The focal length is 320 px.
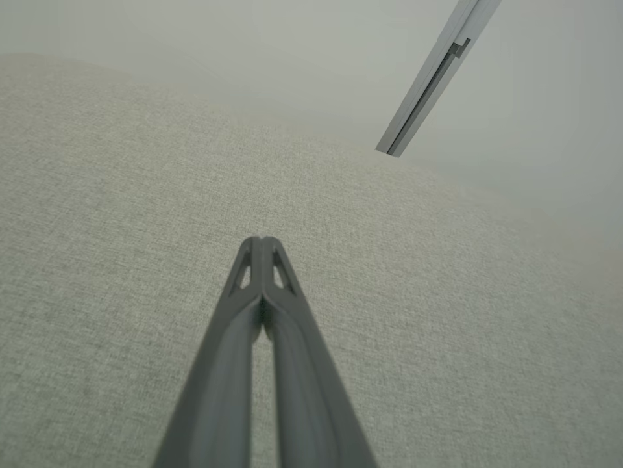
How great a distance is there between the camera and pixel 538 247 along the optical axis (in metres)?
0.375

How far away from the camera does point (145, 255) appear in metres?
0.186

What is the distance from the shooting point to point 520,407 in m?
0.213

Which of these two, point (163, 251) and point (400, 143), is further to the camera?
point (400, 143)

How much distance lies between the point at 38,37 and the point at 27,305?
80.9cm

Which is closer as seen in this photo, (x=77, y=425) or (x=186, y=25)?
(x=77, y=425)

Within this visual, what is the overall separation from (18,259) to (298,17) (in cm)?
61.6

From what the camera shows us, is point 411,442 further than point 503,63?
No

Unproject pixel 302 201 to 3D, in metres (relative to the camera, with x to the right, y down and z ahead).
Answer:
(-0.009, -0.029, 0.279)

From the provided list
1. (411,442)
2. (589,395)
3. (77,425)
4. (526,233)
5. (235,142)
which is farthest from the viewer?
(526,233)

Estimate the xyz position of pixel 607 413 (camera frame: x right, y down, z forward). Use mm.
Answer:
(201, 122, 235)

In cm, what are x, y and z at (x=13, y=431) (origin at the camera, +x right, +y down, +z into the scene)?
(-12.4, 8.4, 11.6)

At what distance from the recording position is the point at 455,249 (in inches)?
12.03

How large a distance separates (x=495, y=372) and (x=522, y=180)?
0.720 m

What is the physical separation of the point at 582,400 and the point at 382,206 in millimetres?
200

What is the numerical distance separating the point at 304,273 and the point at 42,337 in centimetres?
15.1

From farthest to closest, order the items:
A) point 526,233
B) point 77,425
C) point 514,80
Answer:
point 514,80
point 526,233
point 77,425

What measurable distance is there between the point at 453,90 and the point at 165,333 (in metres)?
0.719

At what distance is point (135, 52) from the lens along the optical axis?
2.058ft

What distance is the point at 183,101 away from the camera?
35.9cm

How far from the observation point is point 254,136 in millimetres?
345

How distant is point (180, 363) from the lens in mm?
155

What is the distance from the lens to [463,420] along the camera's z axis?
194mm
